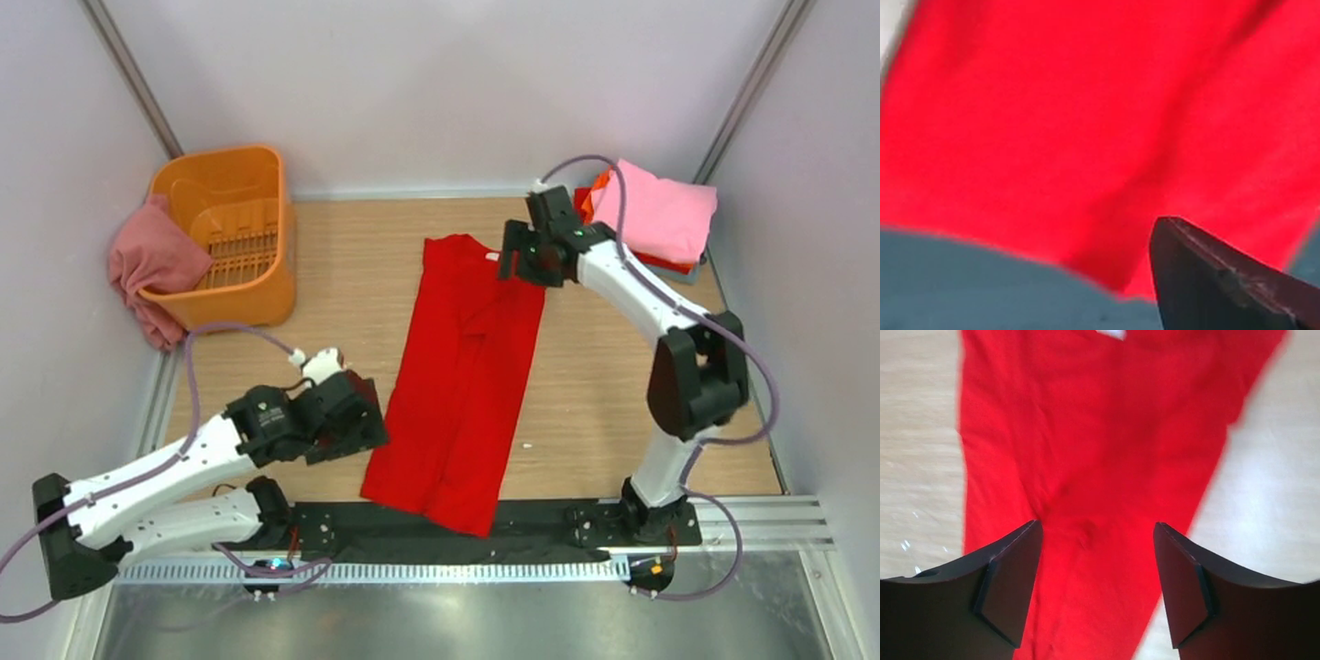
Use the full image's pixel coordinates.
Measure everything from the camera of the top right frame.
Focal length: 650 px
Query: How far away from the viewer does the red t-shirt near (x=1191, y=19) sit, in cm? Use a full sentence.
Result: In camera coordinates, the red t-shirt near (x=1191, y=19) has a depth of 28 cm.
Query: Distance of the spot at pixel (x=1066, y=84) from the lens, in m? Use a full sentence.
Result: In camera coordinates, the spot at pixel (x=1066, y=84) has a depth of 0.27 m.
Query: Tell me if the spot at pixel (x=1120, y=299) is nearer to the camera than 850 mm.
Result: Yes
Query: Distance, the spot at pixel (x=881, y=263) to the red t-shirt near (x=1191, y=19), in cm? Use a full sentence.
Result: The actual distance between the spot at pixel (x=881, y=263) and the red t-shirt near (x=1191, y=19) is close to 17 cm.
